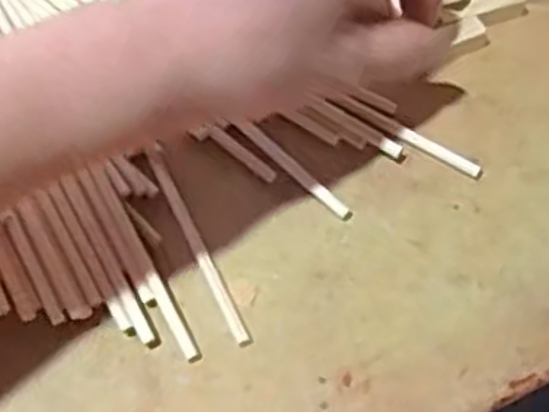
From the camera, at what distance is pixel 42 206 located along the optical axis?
1.108ft

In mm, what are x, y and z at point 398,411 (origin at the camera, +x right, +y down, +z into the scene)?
(43, 71, 309)

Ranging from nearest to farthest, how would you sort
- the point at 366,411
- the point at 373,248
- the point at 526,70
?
the point at 366,411
the point at 373,248
the point at 526,70

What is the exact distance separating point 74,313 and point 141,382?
1.36 inches

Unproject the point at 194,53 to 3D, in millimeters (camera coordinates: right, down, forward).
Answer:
(-25, -47, 278)

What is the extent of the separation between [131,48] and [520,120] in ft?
0.580

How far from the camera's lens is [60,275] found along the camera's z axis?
0.330 meters

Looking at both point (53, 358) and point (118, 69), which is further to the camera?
point (53, 358)

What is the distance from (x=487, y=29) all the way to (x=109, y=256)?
19.4 centimetres

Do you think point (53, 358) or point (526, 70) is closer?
point (53, 358)

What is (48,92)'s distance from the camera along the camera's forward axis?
259 mm

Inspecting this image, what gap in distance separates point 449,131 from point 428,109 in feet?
0.051

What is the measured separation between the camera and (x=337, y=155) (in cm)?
37.0

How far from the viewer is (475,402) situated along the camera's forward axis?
0.313 meters

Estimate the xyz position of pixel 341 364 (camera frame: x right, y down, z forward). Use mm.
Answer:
(24, 56, 319)

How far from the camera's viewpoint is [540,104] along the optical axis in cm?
37.6

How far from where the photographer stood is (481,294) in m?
0.332

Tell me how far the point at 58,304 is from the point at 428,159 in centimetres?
15.6

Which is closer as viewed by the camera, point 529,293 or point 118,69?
point 118,69

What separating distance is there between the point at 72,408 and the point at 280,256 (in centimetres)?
9.5

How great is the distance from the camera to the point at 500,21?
40.2 centimetres

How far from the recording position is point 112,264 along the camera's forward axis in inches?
13.19

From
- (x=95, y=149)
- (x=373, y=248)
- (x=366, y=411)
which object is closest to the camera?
(x=95, y=149)
